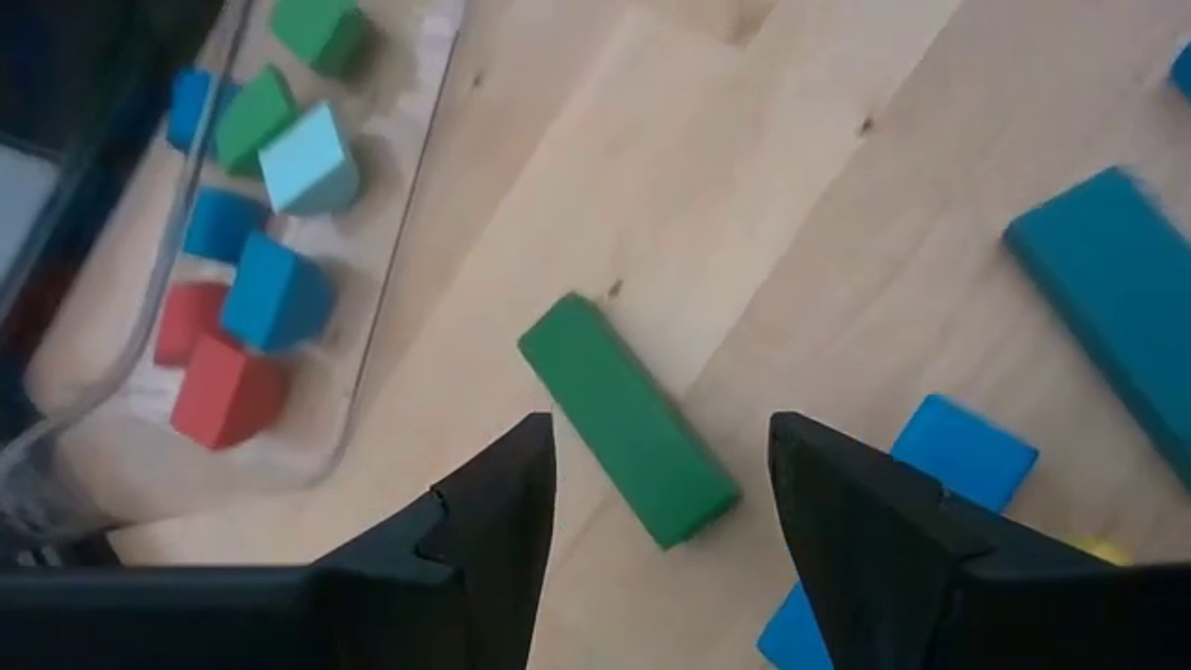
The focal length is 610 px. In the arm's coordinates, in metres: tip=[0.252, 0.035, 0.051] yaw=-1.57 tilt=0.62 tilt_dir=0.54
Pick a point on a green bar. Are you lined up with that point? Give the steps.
Green bar: pixel (624, 419)
Going straight down, the gripper lands at: (716, 447)
Error right in the picture ≈ -0.024 m
Error up in the picture ≈ 0.008 m
Picture right, in the arm's axes = (cos(yaw), sin(yaw)) = (cos(-1.57), sin(-1.57)) = (0.001, -1.000)
Picture up, in the arm's axes = (-sin(yaw), cos(yaw)) = (1.000, 0.001)
Move = error right × picture right + error up × picture up = -0.024 × (0.001, -1.000) + 0.008 × (1.000, 0.001) = (0.008, 0.024) m
Target = tip + move = (0.252, 0.035) + (0.008, 0.024) = (0.260, 0.059) m
Distance to move = √(0.008² + 0.024²) = 0.025 m
Lined up (within 0.02 m)? 0.025 ≥ 0.02, so no
